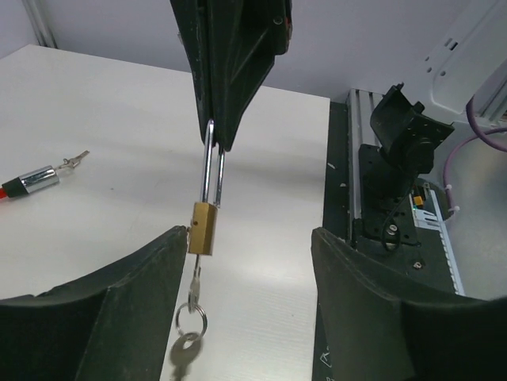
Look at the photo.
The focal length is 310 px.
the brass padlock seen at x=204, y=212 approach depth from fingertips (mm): 11
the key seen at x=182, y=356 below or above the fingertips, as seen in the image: below
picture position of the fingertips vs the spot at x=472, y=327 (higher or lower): higher
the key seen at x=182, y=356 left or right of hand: left
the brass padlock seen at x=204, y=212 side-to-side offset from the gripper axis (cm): 2.1 left
